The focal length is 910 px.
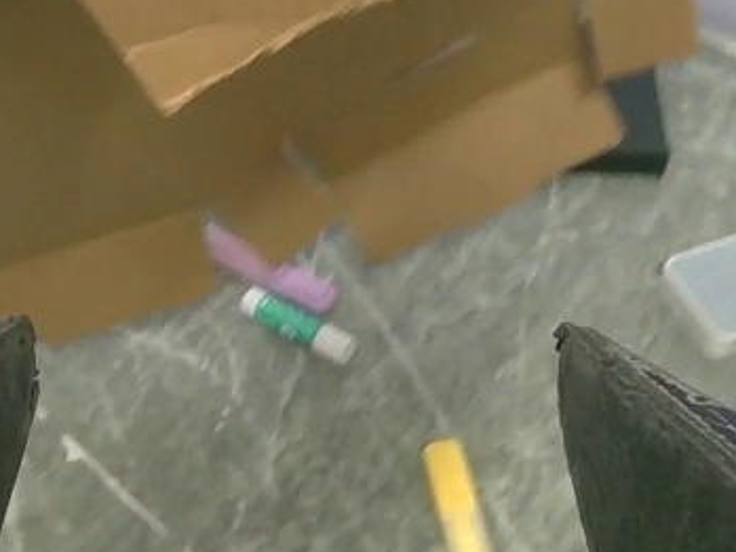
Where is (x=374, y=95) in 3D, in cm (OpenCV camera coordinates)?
(0.3, -10.4, 52.2)

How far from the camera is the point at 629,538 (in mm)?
115

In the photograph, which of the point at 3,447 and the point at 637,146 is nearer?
the point at 3,447

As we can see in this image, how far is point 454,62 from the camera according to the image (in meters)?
0.52

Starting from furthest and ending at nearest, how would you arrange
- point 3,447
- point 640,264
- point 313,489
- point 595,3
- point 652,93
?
point 652,93 → point 640,264 → point 313,489 → point 595,3 → point 3,447

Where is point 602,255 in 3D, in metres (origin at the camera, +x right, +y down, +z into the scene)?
(0.164, -0.015, 0.645)

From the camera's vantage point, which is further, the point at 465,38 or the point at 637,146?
the point at 637,146

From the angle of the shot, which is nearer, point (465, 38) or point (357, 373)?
point (465, 38)

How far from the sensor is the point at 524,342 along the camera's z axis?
60.4cm

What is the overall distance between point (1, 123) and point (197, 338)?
0.28 m

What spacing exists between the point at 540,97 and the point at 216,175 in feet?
0.68

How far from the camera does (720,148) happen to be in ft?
2.31

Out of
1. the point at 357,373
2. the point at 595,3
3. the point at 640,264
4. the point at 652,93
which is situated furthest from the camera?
the point at 652,93

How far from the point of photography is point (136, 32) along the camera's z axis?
24.2 centimetres

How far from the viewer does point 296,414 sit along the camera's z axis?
57.7cm

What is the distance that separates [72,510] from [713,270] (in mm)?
436

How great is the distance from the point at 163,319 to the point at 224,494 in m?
0.14

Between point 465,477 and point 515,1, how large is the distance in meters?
0.27

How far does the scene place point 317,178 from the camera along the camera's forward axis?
1.847 ft

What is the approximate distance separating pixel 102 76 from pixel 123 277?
16.8cm

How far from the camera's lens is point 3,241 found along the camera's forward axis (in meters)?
0.43

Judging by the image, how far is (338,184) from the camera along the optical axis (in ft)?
1.88

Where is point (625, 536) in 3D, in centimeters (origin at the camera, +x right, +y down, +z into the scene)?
(3.2, 3.2, 11.7)
